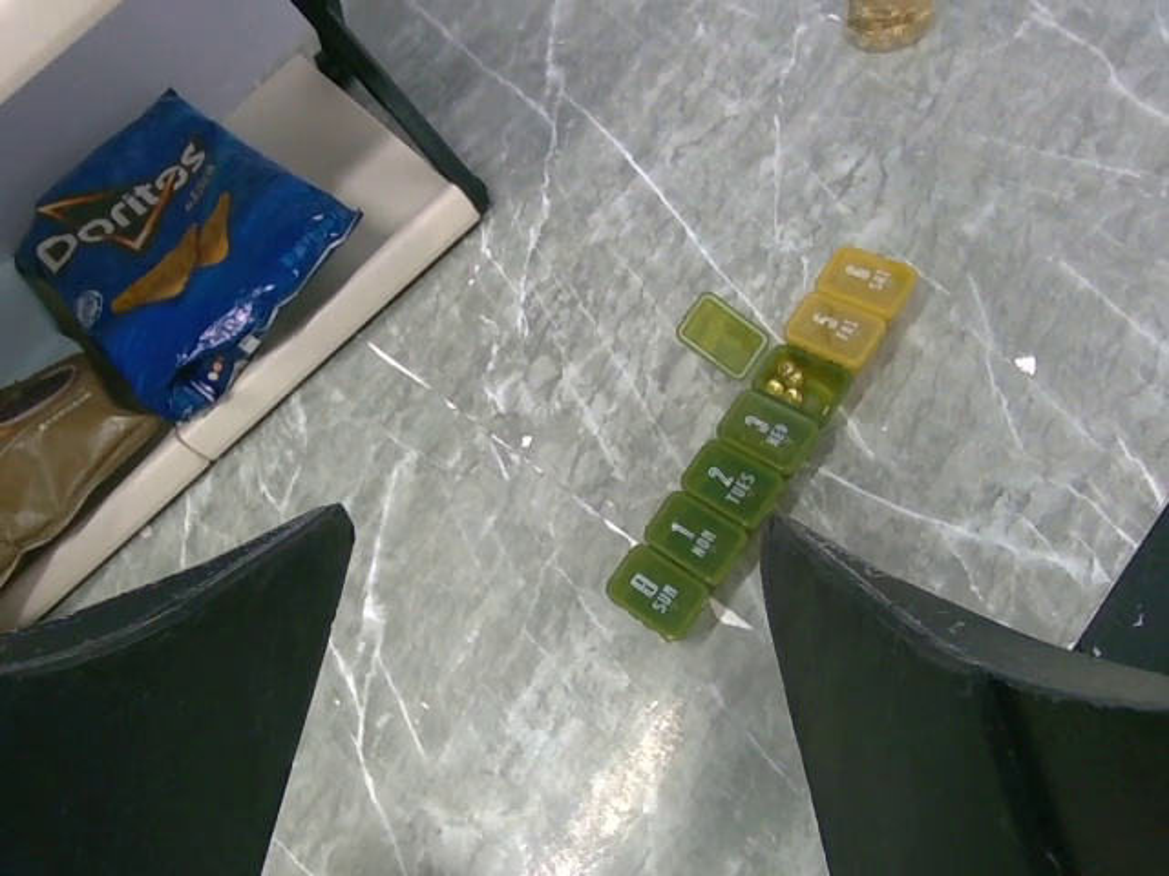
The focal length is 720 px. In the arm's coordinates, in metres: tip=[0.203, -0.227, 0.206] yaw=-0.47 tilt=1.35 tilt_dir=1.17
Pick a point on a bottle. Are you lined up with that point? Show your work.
Bottle: at (883, 26)
Spot straight below the gripper: (696, 669)
Error right in the image ≈ 0.135 m
Error up in the image ≈ 0.367 m
Image right, in the arm's axes = (cos(yaw), sin(yaw)) = (cos(-0.47), sin(-0.47)) = (0.892, -0.453)
Image up, in the arm's axes = (-sin(yaw), cos(yaw)) = (0.453, 0.892)
Move = error right * image right + error up * image up = 0.135 * (0.892, -0.453) + 0.367 * (0.453, 0.892) = (0.287, 0.266) m
Goal = tip + move = (0.203, -0.227) + (0.287, 0.266) = (0.490, 0.039) m
Length of the move = sqrt(0.287^2 + 0.266^2) = 0.391 m
Lined up (within 0.02 m)? 0.391 >= 0.02, so no
